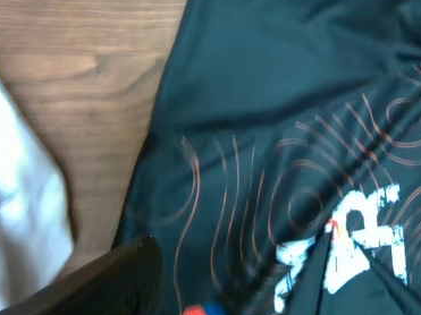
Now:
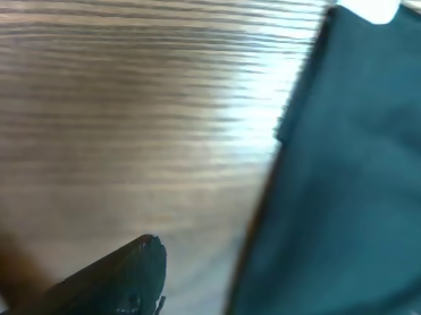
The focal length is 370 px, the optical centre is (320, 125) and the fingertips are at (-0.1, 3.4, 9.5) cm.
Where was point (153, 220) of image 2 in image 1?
[99, 45]
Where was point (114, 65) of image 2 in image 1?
out of view
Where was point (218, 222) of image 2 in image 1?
[147, 47]
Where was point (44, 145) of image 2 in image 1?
out of view
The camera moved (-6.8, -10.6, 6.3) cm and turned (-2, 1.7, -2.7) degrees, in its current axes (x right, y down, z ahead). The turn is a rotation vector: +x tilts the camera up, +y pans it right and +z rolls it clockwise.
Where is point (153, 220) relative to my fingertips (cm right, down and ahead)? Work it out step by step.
In image 1: (99, 45)
Lens distortion: small
Without the rotation = (99, 45) rotated by (2, -1.7, 2.7) degrees = (86, 19)
Disparity in y = 19 − 220 = -201 px
Pixels from centre = 19 − 125 = -106 px
Depth = (focal length × move down − pixels from centre × move ahead) / disparity = (370 × (-10.6) − (-106) × 6.3) / (-201) = (-3922 − (-667.8)) / (-201) = -3254.2 / (-201) = 16.2 cm
Right of the camera = (x − centre x) × depth / focal length = (153 − 320) × 16.2 / 370 = -7.3 cm
Down from the camera = (y − centre y) × depth / focal length = (220 − 125) × 16.2 / 370 = 4.2 cm
Offset = (right, down, depth) − fingertips = (-7.3, 4.2, 16.2) − (-0.1, 3.4, 9.5) = (-7.2, 0.8, 6.7) cm
Between the fingers? no
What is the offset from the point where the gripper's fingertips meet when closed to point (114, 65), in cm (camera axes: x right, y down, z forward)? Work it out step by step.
In image 1: out of view, so can't triangulate
Depth ≈ 15.0 cm
Right of the camera ≈ -8.5 cm
Down from the camera ≈ -2.5 cm
Offset = (right, down, depth) − fingertips = (-8.5, -2.5, 15.0) − (-0.1, 3.4, 9.5) = (-8.4, -5.9, 5.5) cm
Between the fingers? no
